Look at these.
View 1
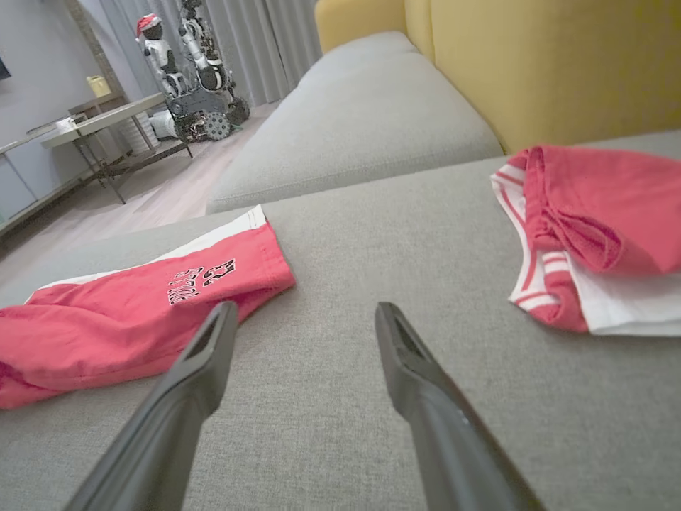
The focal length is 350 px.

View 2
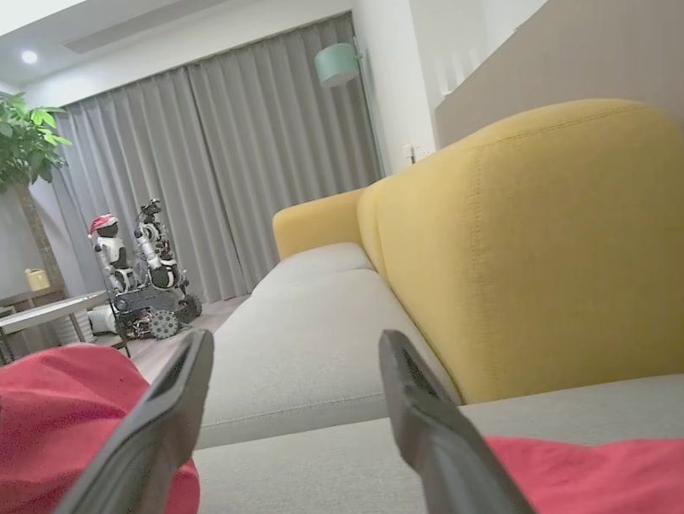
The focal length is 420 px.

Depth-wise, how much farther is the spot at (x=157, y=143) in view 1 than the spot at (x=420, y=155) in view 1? The spot at (x=157, y=143) in view 1 is farther from the camera than the spot at (x=420, y=155) in view 1 by 2647 millimeters.
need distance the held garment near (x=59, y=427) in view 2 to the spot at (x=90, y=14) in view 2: The 3D distance between the held garment near (x=59, y=427) in view 2 and the spot at (x=90, y=14) in view 2 comes to 3632 millimeters.
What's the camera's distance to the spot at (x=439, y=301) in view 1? From where the picture was taken, the spot at (x=439, y=301) in view 1 is about 238 millimeters away.
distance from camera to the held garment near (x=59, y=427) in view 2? The z-distance from the camera to the held garment near (x=59, y=427) in view 2 is 230 millimeters.
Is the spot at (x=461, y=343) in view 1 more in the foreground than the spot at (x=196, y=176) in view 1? yep
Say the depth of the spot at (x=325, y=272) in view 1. Looking through the camera, the spot at (x=325, y=272) in view 1 is about 294 millimeters away.
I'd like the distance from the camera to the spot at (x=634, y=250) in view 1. The distance between the camera and the spot at (x=634, y=250) in view 1 comes out to 185 millimeters.
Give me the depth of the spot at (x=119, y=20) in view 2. Seen from the camera, the spot at (x=119, y=20) in view 2 lies at a depth of 3127 millimeters.
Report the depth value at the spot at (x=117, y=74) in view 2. The spot at (x=117, y=74) in view 2 lies at roughly 3526 millimeters from the camera.
